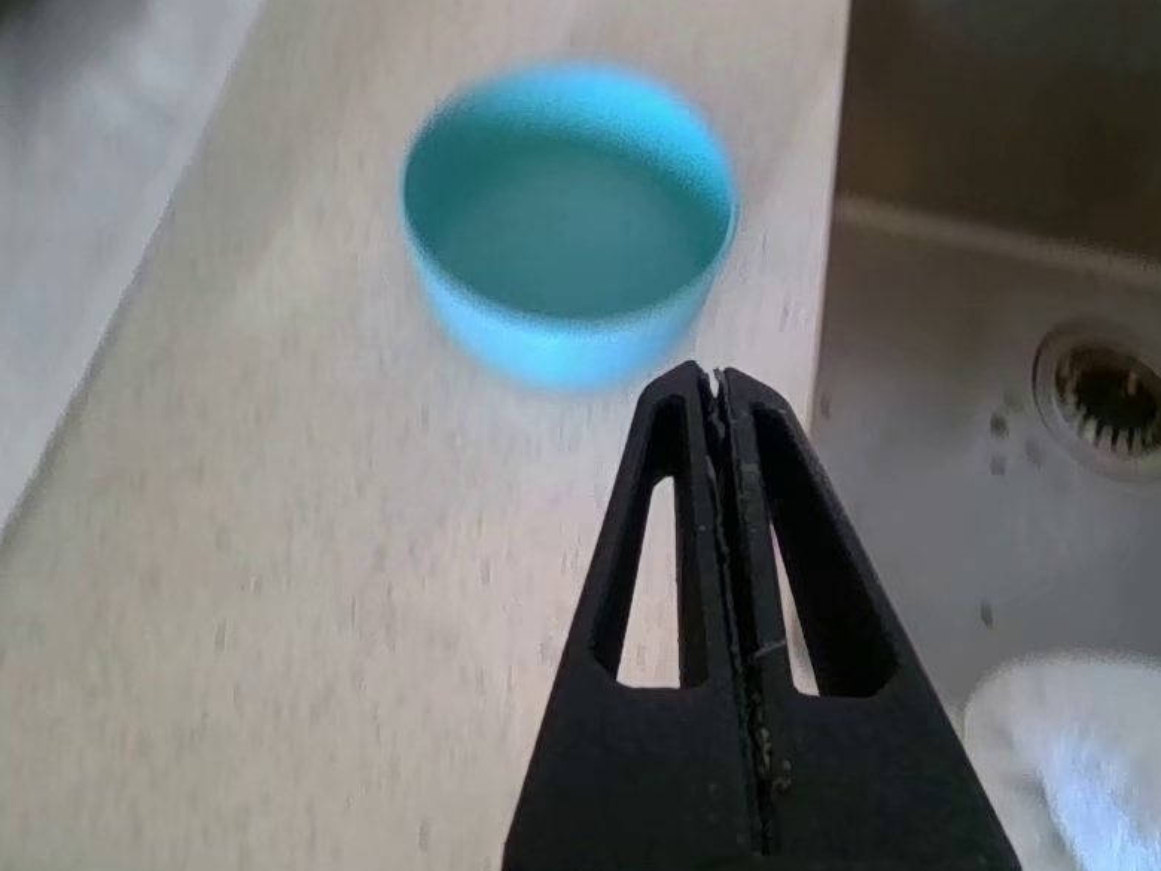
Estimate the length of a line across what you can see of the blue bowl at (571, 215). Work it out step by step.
Real size ≈ 12.0 cm
Opposite edges: (534, 67), (613, 382)
Apparent size = √((613 - 534)² + (382 - 67)²) = 325 px
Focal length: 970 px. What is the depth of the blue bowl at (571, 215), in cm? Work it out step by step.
Depth = focal length × real size / apparent size = 970 × 12.0 / 325 = 35.8 cm
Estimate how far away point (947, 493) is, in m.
0.513
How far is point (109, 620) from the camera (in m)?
0.297
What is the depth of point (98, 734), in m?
0.282
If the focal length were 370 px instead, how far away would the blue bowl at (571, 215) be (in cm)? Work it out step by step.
Depth = focal length × real size / apparent size = 370 × 12.0 / 325 = 13.7 cm
